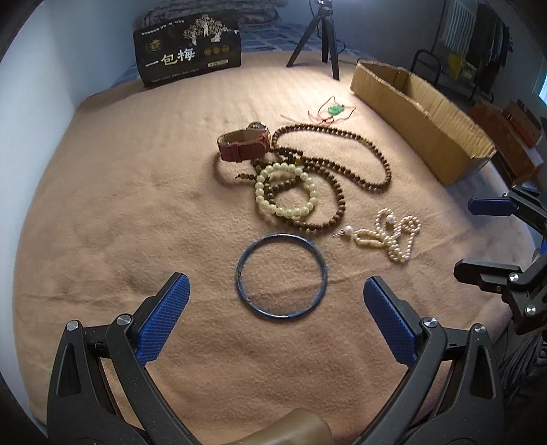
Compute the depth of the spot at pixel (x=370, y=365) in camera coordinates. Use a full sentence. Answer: The depth at the spot at pixel (x=370, y=365) is 11.9 cm.
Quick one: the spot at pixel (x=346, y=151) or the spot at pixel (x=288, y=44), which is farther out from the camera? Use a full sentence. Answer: In this photo, of the spot at pixel (x=288, y=44) and the spot at pixel (x=346, y=151), the more distant one is the spot at pixel (x=288, y=44).
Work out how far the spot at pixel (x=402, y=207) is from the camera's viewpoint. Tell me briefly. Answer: The depth of the spot at pixel (x=402, y=207) is 19.5 cm.
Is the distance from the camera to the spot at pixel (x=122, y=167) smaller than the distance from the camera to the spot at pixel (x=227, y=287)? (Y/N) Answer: N.
